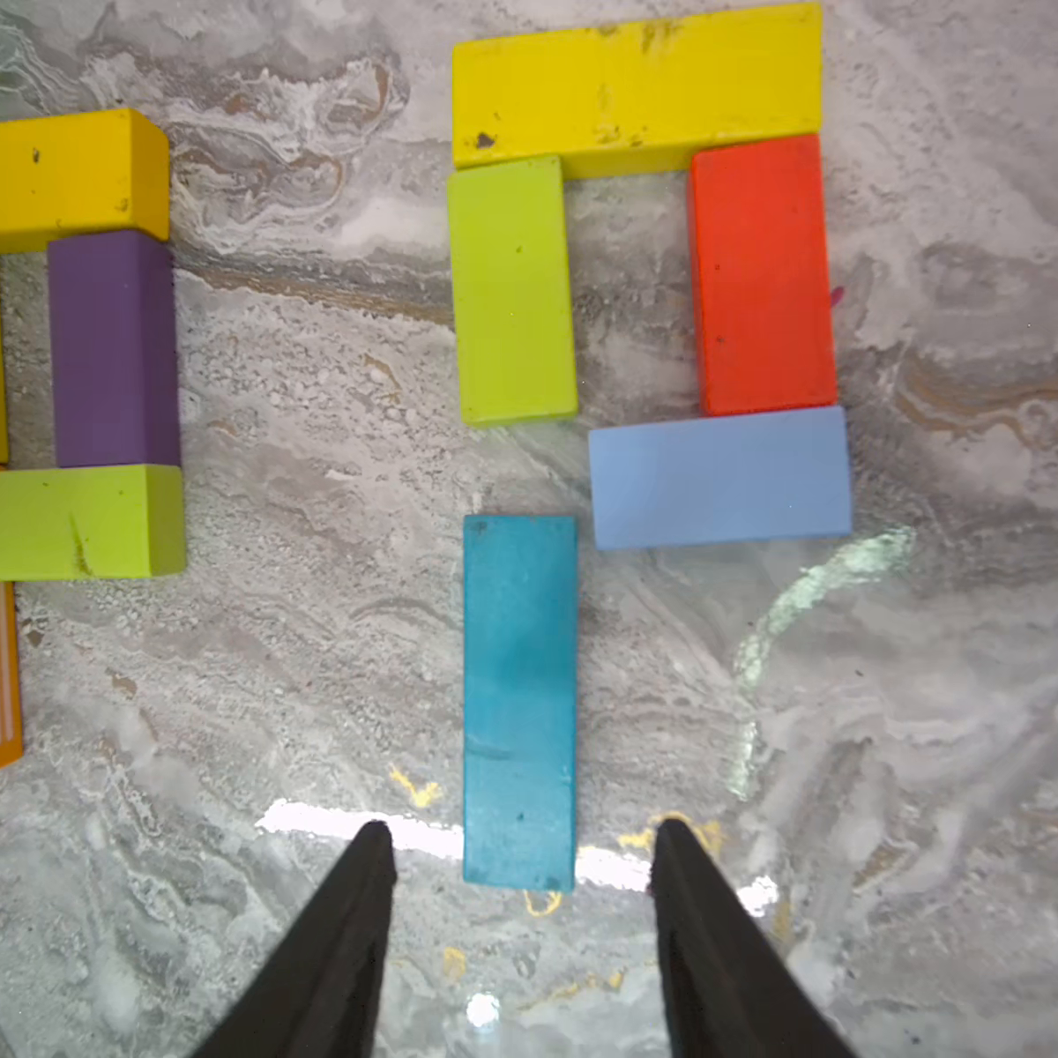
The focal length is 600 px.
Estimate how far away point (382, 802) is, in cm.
17.4
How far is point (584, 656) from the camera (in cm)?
16.5
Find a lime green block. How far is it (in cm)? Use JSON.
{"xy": [510, 288], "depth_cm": 15.0}
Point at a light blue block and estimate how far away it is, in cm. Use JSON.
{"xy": [722, 477], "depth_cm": 14.4}
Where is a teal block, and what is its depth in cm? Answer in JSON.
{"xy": [520, 696], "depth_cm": 15.3}
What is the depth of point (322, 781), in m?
0.18
